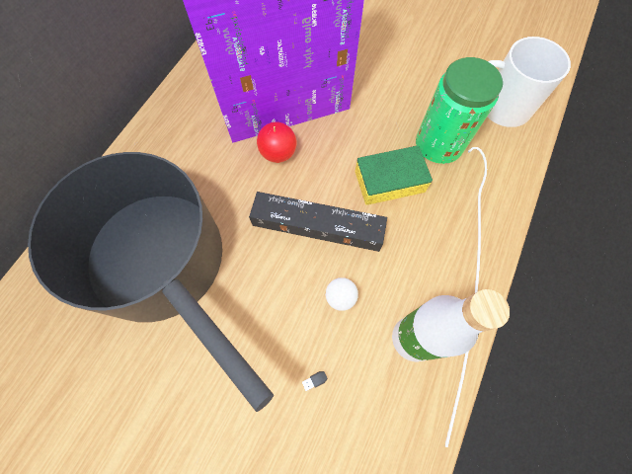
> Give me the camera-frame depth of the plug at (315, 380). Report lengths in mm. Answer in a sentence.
The plug at (315, 380) sits about 475 millimetres away.
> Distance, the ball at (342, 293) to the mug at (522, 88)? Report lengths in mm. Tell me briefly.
Somewhere around 407 millimetres.
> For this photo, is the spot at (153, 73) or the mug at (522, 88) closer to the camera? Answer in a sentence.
The mug at (522, 88) sits closer.
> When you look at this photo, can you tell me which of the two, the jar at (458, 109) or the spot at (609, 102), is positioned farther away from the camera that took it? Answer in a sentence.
It would be the spot at (609, 102).
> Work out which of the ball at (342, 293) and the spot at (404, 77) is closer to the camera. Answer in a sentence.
The ball at (342, 293) sits closer.
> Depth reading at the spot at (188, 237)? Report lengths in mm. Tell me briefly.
Depth: 548 millimetres.
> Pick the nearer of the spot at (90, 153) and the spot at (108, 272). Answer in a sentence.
The spot at (108, 272) is closer to the camera.
